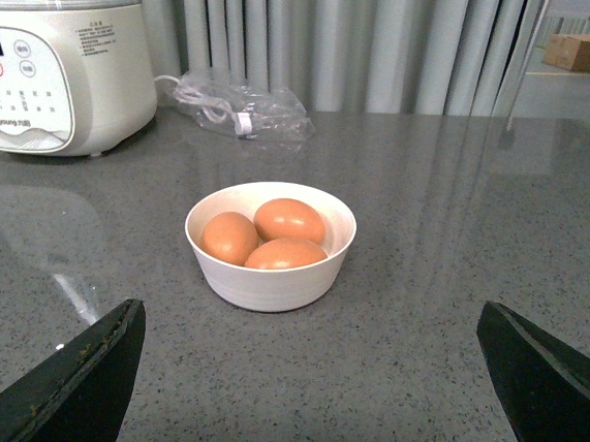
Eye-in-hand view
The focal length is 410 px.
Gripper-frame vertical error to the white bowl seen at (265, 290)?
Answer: It's 9.7 centimetres down in the gripper's frame.
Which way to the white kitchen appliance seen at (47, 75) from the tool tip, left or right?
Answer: Should be left.
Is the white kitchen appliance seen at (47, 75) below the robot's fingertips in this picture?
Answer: No.
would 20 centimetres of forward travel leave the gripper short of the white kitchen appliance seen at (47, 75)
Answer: yes
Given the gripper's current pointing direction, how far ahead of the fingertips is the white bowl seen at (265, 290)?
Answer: About 12.5 centimetres, forward only.
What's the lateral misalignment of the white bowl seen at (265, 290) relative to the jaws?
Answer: 1.2 centimetres left, approximately.
